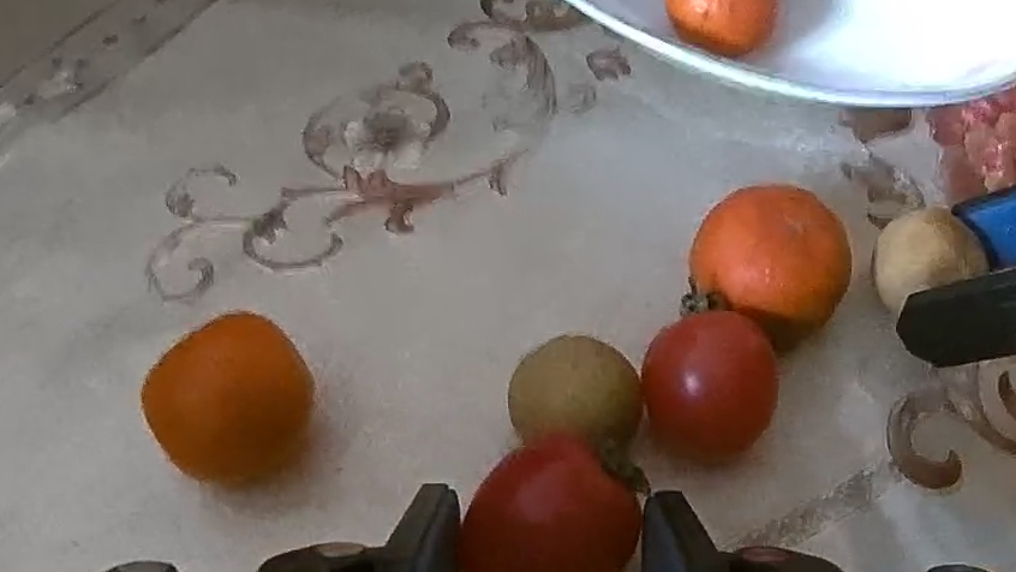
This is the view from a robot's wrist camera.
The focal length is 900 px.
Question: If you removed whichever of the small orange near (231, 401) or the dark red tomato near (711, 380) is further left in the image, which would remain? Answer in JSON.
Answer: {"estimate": "the dark red tomato"}

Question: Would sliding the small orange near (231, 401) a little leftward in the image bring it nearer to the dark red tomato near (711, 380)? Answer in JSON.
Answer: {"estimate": "no"}

